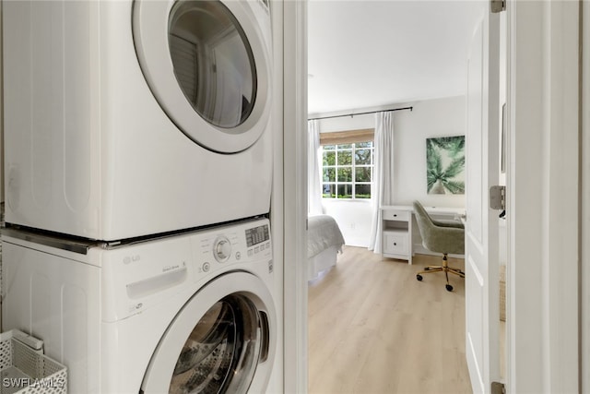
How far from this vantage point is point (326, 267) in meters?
3.53

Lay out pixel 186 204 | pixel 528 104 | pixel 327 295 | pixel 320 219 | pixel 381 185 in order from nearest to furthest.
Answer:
1. pixel 186 204
2. pixel 528 104
3. pixel 327 295
4. pixel 320 219
5. pixel 381 185

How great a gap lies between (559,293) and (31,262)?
4.82 feet

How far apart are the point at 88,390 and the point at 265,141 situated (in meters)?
0.82

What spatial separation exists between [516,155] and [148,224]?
1.09 m

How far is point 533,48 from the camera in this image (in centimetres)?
89

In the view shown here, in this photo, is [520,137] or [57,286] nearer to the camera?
[57,286]

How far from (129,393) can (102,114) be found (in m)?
0.57

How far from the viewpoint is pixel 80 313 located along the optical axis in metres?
0.62

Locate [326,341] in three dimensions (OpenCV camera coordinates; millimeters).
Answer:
(228, 1037, 2062)

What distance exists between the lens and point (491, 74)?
1131 millimetres

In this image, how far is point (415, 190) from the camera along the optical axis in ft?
14.9

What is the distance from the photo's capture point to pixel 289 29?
1244mm

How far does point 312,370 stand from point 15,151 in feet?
5.79

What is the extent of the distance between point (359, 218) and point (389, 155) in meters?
1.18

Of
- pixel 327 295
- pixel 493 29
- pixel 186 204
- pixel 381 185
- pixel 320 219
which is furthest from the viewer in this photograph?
pixel 381 185

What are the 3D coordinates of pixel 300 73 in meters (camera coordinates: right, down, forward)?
(0.03, -0.54, 1.26)

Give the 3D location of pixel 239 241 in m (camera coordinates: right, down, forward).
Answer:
(-0.17, 0.14, 0.90)

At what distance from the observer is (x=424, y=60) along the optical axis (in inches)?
117

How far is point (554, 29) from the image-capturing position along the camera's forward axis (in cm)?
84

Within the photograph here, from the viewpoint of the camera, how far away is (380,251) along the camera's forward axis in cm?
439

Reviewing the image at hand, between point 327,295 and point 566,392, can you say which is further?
point 327,295

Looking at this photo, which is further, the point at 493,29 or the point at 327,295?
the point at 327,295
